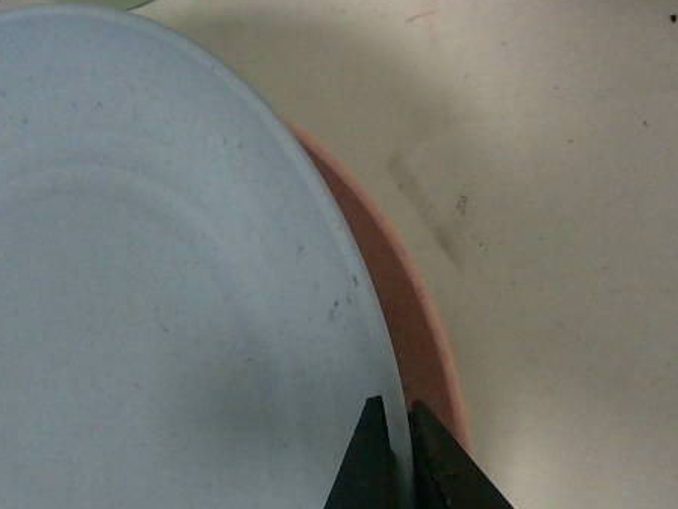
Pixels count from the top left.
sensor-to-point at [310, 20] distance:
205 mm
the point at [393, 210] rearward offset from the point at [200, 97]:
54 mm
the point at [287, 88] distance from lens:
203 mm
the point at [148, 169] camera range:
145 mm
